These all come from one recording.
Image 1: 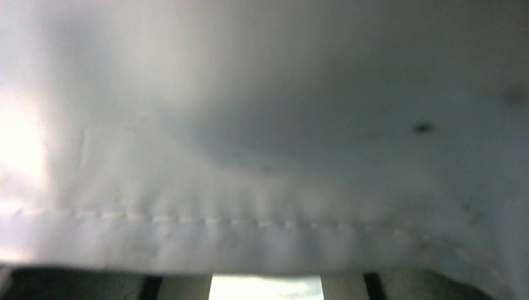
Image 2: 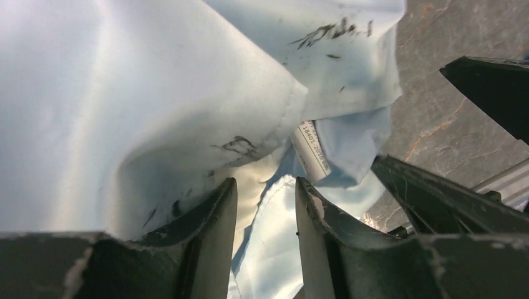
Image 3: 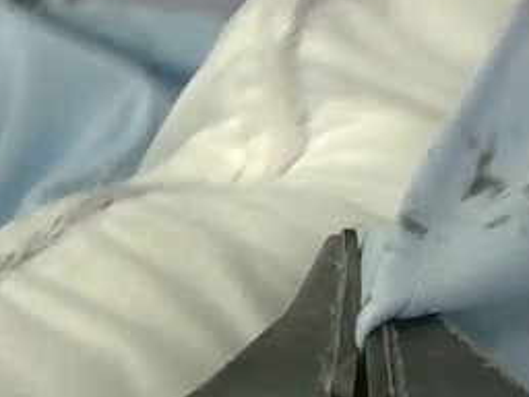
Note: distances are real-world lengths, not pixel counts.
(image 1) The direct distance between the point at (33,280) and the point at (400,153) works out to 75 millimeters.
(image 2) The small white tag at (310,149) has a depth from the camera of 135 millimeters.
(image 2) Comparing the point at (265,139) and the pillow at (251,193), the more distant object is the pillow at (251,193).
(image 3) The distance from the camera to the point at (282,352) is 94 millimeters.
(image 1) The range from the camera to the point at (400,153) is 69 millimeters.
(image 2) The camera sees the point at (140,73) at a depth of 78 millimeters.
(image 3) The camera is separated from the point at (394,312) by 105 millimeters.
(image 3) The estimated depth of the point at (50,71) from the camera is 240 millimeters.
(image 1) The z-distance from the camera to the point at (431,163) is 69 millimeters.
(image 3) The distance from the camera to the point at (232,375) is 90 millimeters.
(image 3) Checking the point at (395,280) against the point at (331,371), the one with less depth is the point at (331,371).
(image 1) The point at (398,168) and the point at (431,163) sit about 8 millimeters from each other.
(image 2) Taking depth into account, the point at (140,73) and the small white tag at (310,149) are 84 millimeters apart.
